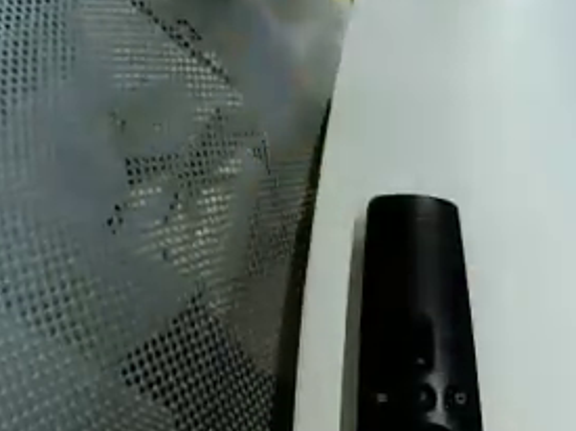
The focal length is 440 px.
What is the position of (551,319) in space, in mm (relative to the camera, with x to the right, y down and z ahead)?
(93, 38, 136)

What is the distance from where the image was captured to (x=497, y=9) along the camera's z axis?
32.0 centimetres

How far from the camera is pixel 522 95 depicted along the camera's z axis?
0.227 metres

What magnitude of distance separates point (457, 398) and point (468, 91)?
188 millimetres

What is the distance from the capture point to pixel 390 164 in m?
0.209

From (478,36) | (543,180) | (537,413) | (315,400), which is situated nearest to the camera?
(537,413)

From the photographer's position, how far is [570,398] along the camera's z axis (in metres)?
0.115

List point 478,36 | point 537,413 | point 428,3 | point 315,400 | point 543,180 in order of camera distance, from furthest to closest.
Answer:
1. point 428,3
2. point 478,36
3. point 543,180
4. point 315,400
5. point 537,413

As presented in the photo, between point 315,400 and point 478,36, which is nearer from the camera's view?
point 315,400

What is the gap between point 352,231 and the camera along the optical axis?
0.186m

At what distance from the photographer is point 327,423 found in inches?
5.28

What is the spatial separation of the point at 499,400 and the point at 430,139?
13.7 centimetres

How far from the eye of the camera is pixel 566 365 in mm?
123

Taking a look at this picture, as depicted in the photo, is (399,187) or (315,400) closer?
(315,400)

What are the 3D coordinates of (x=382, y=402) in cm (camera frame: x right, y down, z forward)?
(2.5, 5.5, 11.9)

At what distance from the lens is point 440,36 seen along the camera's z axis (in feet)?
0.962

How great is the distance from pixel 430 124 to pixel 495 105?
4.3 cm

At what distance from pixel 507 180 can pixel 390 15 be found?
214 mm

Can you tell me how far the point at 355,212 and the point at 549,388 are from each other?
108 mm

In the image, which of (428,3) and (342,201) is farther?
(428,3)

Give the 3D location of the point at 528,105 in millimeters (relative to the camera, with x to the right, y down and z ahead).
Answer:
(133, -66, 220)

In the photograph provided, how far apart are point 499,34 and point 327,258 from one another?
23.3cm

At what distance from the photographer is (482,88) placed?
0.782 ft
